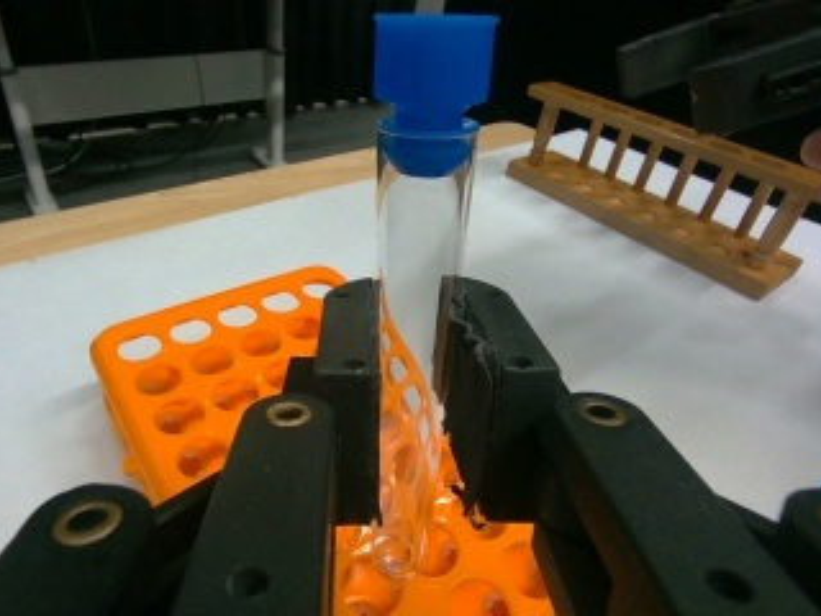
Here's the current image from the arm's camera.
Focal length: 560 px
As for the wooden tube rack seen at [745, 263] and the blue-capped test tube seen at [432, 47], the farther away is the wooden tube rack.
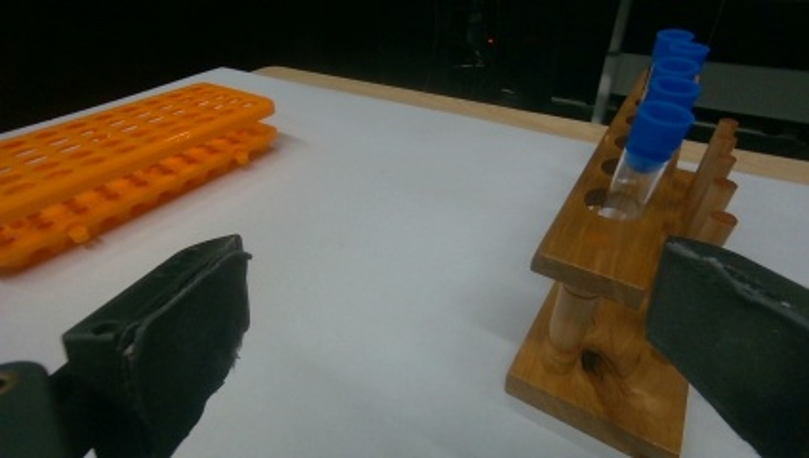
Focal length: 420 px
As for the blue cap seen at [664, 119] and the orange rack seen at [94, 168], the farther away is the orange rack.
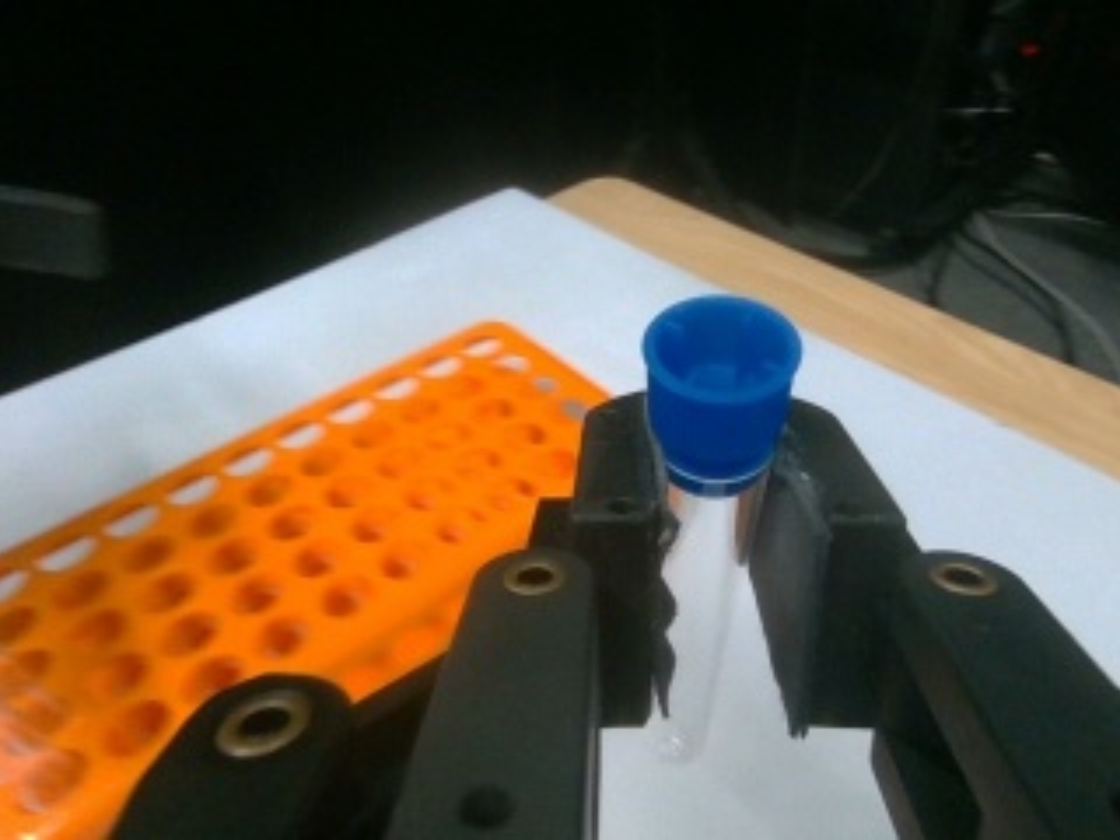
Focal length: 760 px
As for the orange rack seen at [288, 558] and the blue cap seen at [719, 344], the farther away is the orange rack.
